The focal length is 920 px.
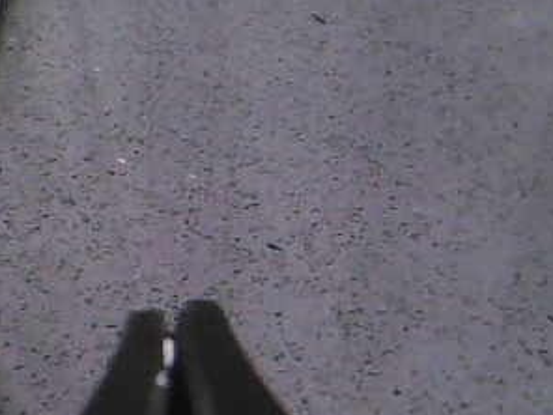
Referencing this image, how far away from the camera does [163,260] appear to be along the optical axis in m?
0.350

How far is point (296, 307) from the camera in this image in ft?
1.111

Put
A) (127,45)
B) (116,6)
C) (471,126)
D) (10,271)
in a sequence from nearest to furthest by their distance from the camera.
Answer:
(10,271) < (471,126) < (127,45) < (116,6)

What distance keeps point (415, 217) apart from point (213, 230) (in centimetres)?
8.1

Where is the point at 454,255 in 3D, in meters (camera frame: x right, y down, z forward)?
(0.067, 0.017, 0.364)

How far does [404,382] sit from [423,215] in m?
0.084

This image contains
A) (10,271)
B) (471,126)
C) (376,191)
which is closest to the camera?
(10,271)

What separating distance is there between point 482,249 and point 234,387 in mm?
287

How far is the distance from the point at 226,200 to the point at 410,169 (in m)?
0.081

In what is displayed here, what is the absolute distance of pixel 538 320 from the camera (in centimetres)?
34.3

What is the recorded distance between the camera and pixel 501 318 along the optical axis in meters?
0.342

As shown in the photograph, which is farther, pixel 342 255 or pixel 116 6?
pixel 116 6

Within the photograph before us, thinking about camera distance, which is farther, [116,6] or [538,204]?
[116,6]

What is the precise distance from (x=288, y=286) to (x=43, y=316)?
9.0cm

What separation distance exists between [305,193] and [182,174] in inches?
2.06

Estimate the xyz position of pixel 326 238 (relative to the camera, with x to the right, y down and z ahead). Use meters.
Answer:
(0.019, 0.012, 0.366)

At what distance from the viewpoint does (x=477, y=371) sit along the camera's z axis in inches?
12.76

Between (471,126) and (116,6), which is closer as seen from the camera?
(471,126)

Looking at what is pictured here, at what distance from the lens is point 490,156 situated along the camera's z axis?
1.349 feet

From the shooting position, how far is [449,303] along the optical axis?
0.346 m

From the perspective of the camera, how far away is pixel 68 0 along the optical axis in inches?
19.31

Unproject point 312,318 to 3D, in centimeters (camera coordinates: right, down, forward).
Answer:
(1.2, 3.9, 33.6)

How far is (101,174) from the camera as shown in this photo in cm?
38.5
